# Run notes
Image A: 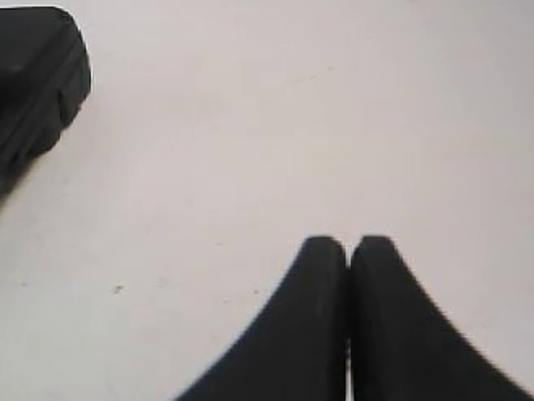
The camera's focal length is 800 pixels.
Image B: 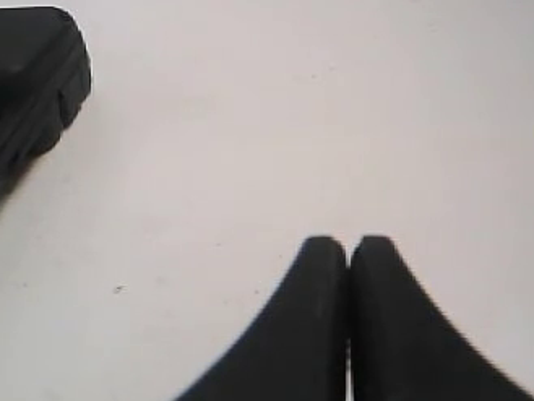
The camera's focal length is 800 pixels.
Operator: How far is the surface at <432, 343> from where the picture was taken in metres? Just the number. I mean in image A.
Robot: 0.085
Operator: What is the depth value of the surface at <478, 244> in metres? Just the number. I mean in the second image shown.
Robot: 0.369
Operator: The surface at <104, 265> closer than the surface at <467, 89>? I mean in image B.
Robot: yep
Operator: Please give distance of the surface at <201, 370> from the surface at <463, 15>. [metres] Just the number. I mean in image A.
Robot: 0.320
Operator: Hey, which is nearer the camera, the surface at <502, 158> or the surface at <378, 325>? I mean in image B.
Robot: surface at <378, 325>
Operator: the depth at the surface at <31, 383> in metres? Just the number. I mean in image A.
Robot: 0.345
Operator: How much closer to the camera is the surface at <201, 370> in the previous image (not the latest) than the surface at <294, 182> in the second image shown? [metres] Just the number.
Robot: 0.083
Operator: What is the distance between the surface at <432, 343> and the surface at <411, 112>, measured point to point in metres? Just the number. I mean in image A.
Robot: 0.380
